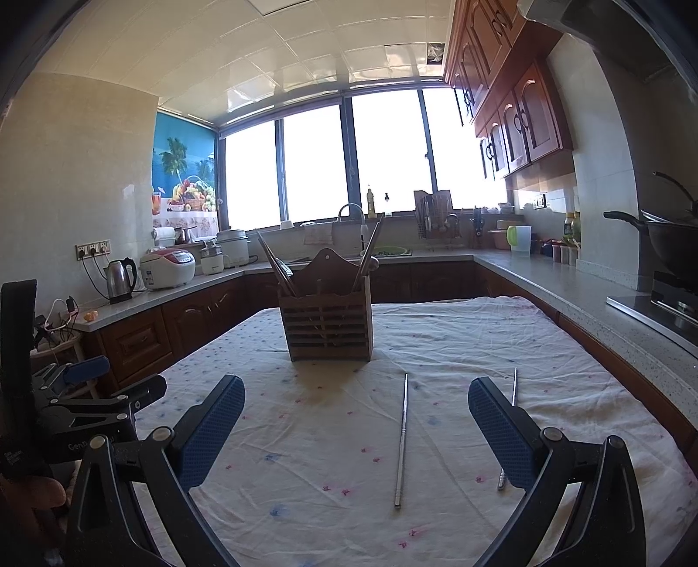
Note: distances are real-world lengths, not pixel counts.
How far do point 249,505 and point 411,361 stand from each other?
0.316m

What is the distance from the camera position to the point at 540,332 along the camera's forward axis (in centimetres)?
44.1

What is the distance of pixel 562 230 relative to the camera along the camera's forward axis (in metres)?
1.123

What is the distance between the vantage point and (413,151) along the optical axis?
1.935 metres

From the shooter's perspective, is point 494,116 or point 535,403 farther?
point 494,116

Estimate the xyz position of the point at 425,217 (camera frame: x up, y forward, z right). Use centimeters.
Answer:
(54.4, 169.0, 46.6)

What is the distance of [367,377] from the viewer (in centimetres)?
38.1

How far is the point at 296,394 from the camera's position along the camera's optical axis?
0.348 metres

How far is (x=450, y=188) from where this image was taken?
1942 millimetres

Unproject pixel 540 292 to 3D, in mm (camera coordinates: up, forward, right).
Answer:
(18, 563, 469)

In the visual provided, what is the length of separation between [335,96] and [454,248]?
169.0 centimetres

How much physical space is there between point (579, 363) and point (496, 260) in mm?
896

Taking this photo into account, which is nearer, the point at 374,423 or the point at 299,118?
the point at 374,423

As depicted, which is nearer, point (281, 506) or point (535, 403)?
point (281, 506)

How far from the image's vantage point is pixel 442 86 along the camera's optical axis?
1664 mm

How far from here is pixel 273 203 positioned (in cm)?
229.0

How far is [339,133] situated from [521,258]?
181.4cm

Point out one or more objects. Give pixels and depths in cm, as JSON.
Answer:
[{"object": "slatted wooden holder", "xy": [326, 325], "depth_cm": 43.3}]
